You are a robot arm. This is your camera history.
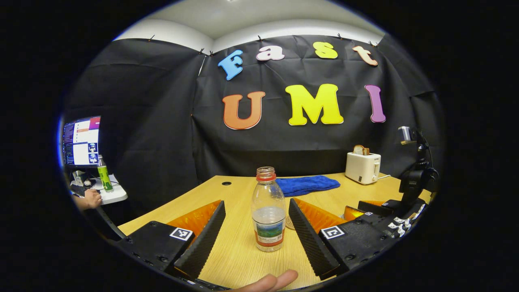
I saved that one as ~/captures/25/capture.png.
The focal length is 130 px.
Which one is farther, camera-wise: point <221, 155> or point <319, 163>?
point <221, 155>
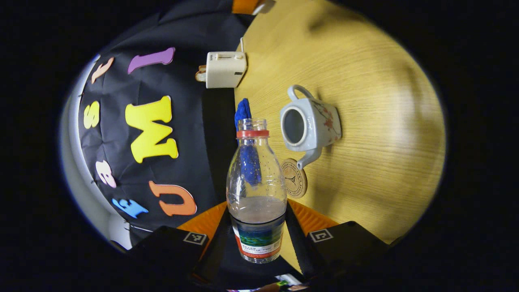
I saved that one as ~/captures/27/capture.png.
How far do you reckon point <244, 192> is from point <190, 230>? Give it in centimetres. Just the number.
6.0
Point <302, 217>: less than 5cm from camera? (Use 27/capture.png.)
nope
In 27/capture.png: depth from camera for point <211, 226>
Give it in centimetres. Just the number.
8.3
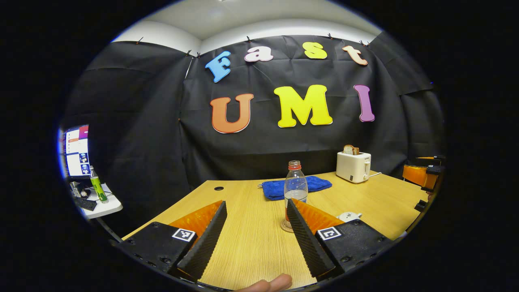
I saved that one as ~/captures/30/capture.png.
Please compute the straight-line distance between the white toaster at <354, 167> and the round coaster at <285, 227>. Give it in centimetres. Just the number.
46.3
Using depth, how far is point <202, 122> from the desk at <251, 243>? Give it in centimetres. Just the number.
77.5
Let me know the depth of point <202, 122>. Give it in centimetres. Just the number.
76.0
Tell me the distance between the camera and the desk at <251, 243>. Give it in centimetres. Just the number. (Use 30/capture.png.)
23.8
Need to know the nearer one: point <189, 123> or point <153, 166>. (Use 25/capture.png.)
point <153, 166>
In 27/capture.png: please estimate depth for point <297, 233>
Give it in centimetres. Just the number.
7.6
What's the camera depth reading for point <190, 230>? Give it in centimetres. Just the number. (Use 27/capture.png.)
7.1
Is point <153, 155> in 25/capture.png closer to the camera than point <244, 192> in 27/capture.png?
nope
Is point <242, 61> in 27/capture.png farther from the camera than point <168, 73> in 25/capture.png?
nope
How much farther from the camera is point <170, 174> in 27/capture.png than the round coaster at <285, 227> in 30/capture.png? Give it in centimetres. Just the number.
25.1
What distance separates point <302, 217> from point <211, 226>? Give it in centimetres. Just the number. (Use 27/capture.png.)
7.8
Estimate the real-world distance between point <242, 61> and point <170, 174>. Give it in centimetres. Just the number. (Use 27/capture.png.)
67.1
